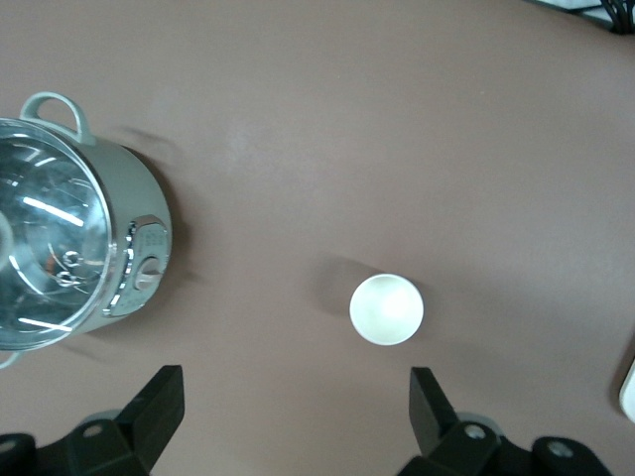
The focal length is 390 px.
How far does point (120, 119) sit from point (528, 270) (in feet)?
1.849

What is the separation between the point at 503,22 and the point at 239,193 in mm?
384

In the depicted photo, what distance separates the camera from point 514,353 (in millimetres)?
482

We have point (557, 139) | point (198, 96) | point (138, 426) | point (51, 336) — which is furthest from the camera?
point (198, 96)

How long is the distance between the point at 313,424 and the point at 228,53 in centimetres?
50.2

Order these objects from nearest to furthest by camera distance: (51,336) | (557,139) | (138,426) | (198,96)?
1. (138,426)
2. (51,336)
3. (557,139)
4. (198,96)

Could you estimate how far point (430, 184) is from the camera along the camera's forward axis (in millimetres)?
478

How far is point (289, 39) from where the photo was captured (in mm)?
483

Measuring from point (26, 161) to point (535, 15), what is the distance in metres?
0.606

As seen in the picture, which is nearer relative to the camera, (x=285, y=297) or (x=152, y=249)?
(x=152, y=249)

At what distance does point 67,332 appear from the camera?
397 mm

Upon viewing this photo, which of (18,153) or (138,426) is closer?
(138,426)

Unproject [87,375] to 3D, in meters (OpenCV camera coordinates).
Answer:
(-0.333, 0.190, 0.545)

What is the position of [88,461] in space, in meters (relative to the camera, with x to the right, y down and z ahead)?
(-0.058, 0.055, 0.095)

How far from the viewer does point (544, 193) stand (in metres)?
0.465

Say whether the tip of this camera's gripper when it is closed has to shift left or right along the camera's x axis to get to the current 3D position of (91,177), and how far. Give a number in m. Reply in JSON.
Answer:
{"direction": "left", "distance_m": 0.215}

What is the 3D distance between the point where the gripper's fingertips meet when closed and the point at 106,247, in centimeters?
30.5

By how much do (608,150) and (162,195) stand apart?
0.546 meters

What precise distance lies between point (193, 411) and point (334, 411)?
7.74 inches

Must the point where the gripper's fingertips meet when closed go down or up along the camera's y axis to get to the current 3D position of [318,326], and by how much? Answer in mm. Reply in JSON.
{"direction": "down", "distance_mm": 49}

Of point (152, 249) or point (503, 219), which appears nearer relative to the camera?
point (152, 249)

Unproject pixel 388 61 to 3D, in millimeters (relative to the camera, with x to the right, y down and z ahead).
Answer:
(84, -223, 472)

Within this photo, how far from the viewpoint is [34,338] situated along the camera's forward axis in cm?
41.0

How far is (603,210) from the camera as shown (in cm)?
46.0

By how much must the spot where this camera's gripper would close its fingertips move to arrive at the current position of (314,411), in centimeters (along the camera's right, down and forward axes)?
(0.1, 16.4, 35.0)

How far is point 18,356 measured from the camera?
425 millimetres

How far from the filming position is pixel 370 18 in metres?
0.471
